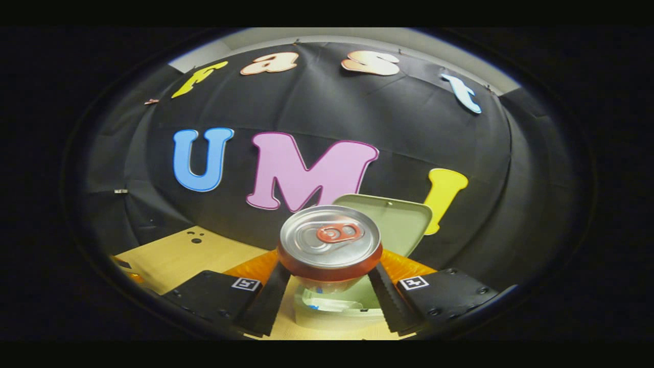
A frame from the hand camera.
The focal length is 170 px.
Need the closer of the red pop can at (329, 245) and the point at (217, 210) to the camera.
the red pop can at (329, 245)
Which is farther from the spot the photo was taken from, the point at (383, 220) or the point at (453, 256)?
the point at (453, 256)
Which one is more in the foreground, the point at (230, 238) or the point at (354, 74)?
the point at (354, 74)
Given 700 millimetres, is the point at (321, 133) nearer the camera than that? Reply YES or NO.
YES
is the camera less than 900 millimetres away from the point at (205, 157)
Reply YES or NO.
YES
